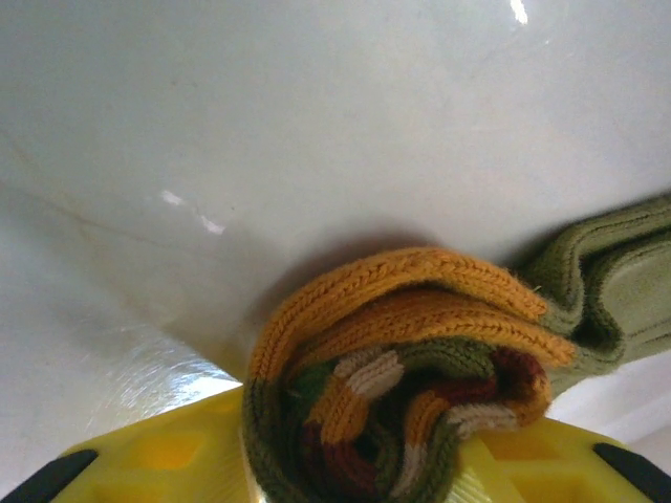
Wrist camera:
For pixel 609,290 and pixel 315,385, whose distance to the camera is larger? -> Pixel 609,290.
Could you tell me how far apart pixel 412,250 and pixel 315,385 really are? -> 2.8 cm.
What is the direct line distance between pixel 336,271 and pixel 406,230? -> 1.8 cm.
Report the depth value at pixel 336,271. -> 6.9 cm.
How far does the camera sit from pixel 409,473? -> 6.6 cm.
